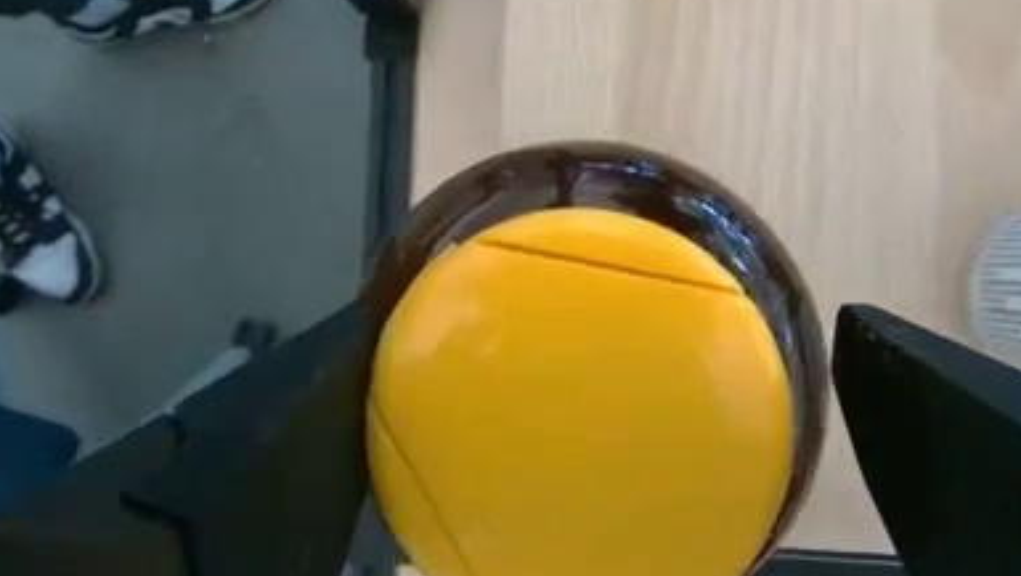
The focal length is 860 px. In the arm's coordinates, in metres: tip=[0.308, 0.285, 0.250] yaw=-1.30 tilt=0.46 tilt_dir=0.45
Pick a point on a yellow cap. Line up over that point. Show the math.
Yellow cap: pixel (582, 396)
Where the gripper would land: (621, 334)
Offset right in the image ≈ -0.004 m
Offset up in the image ≈ -0.004 m
Image right, in the arm's axes = (cos(yaw), sin(yaw)) = (cos(-1.30), sin(-1.30)) = (0.267, -0.964)
Image up, in the arm's axes = (-sin(yaw), cos(yaw)) = (0.964, 0.267)
Move = offset right × image right + offset up × image up = -0.004 × (0.267, -0.964) + (-0.004) × (0.964, 0.267) = (-0.005, 0.003) m
New position = tip + move = (0.308, 0.285) + (-0.005, 0.003) = (0.303, 0.288) m
Length of the move = √((-0.005)² + 0.003²) = 0.006 m
Lined up to begin with (within 0.02 m)? 0.006 < 0.02, so yes
